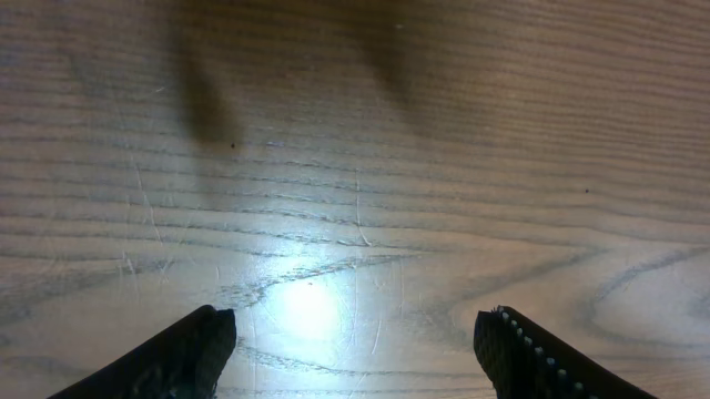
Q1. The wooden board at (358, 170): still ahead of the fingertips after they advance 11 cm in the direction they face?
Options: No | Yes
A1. No

